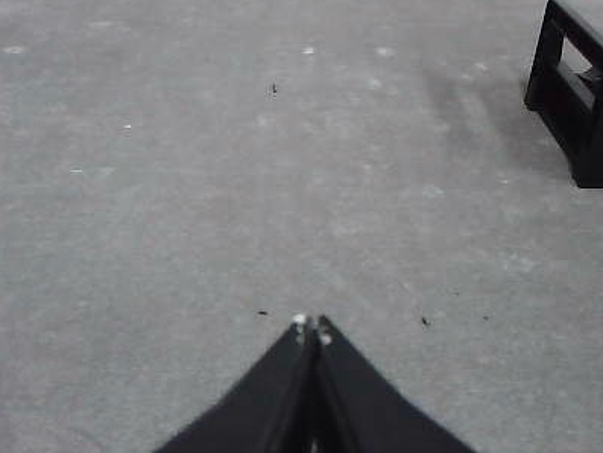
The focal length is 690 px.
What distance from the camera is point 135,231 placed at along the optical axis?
0.357 metres

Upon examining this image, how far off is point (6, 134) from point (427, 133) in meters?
0.269

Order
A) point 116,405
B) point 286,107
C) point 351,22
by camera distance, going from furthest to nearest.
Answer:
point 351,22
point 286,107
point 116,405

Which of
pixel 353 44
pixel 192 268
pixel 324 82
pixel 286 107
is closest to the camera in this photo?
pixel 192 268

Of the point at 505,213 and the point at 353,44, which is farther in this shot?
the point at 353,44

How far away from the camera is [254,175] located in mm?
405

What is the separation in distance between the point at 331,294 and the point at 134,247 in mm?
103

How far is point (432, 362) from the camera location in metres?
0.290

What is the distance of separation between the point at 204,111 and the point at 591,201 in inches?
9.95

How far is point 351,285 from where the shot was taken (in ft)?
1.074

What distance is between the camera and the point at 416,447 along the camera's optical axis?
8.4cm

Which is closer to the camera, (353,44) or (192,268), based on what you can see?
(192,268)

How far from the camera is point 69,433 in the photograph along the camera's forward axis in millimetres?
257

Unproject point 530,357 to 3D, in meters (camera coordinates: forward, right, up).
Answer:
(0.294, 0.097, -0.056)

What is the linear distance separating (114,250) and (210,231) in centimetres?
4.8

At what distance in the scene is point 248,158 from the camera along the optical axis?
420 mm

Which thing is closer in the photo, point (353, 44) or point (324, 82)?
point (324, 82)

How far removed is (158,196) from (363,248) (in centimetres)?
11.8

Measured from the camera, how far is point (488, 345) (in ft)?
0.979

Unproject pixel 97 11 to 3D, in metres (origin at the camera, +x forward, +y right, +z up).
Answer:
(0.628, -0.186, 0.197)

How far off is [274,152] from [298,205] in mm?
59

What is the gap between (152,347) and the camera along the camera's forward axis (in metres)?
0.292

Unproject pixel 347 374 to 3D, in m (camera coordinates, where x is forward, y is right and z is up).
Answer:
(0.105, 0.007, -0.022)
